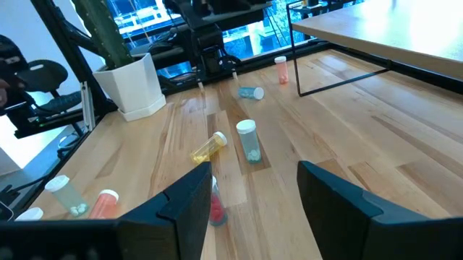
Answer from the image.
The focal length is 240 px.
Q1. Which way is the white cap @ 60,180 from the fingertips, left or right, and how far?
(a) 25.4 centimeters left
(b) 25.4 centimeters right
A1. a

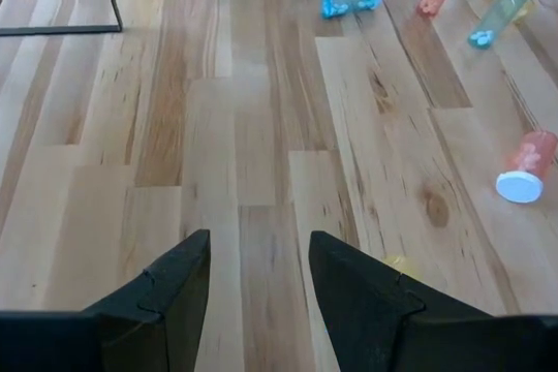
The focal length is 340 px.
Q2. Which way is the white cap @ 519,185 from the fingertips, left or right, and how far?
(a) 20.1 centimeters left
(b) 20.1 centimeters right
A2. b

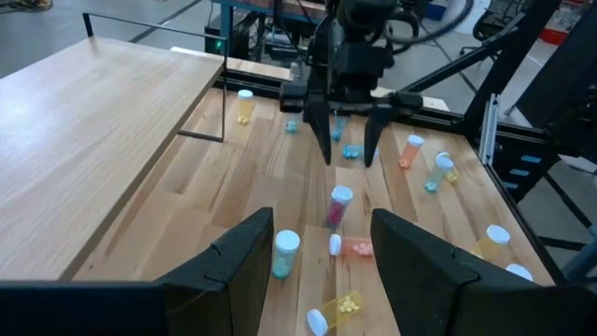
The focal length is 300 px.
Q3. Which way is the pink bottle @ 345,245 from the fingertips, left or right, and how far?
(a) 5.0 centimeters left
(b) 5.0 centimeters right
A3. b

